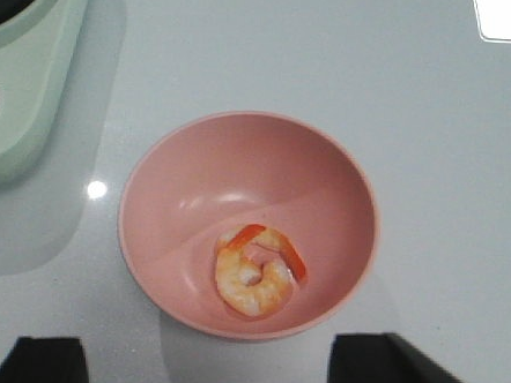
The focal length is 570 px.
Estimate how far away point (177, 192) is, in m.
0.334
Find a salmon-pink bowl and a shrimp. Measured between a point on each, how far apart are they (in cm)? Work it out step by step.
Salmon-pink bowl: pixel (228, 171), depth ≈ 34.1 cm
Shrimp: pixel (257, 290), depth ≈ 31.7 cm
Gap across the image ≈ 7.0 cm
Depth gap = 34.1 − 31.7 = 2.4 cm
Distance = √(gap across the image² + depth gap²) = √(7.0² + 2.4²) = 7.4 cm
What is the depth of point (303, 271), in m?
0.323
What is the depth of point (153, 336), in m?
0.328
